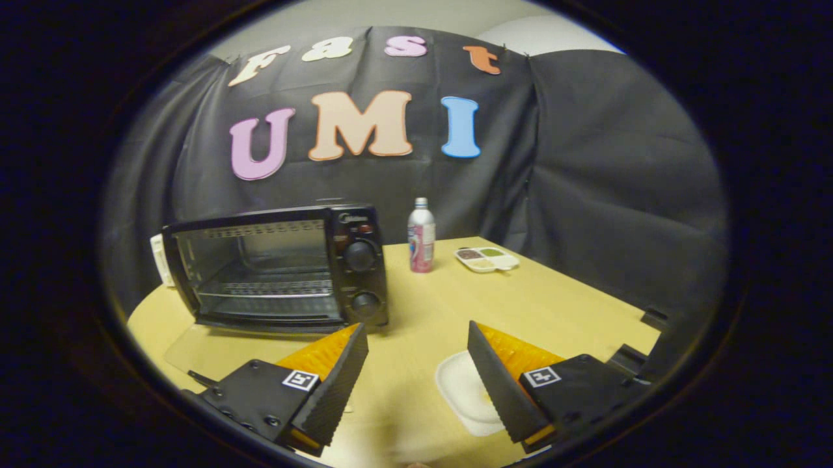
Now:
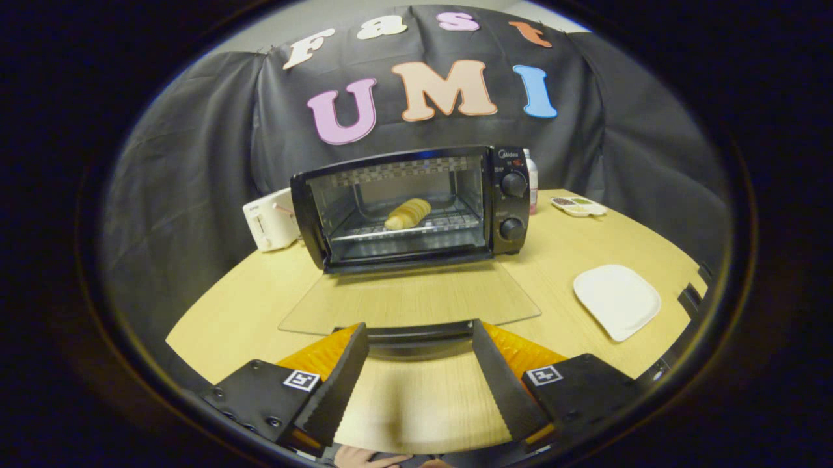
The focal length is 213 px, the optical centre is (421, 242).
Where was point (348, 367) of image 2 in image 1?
on the gripper
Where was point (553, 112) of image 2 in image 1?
[475, 150]
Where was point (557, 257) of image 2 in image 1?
[434, 330]
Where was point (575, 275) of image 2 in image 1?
[446, 356]
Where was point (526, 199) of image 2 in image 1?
[382, 269]
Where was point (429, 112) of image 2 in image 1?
[337, 151]
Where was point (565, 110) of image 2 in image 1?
[490, 147]
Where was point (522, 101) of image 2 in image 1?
[442, 139]
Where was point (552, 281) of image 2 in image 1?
[417, 363]
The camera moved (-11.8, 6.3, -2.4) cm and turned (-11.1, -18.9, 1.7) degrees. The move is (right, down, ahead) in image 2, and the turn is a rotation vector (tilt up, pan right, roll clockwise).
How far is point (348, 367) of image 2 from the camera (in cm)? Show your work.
In image 1: it moves with the camera, so can't triangulate
Depth ~ 9.0 cm
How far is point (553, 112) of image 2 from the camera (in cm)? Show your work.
In image 1: (475, 150)
Lens distortion: too large to triangulate
Depth ~ 57.3 cm
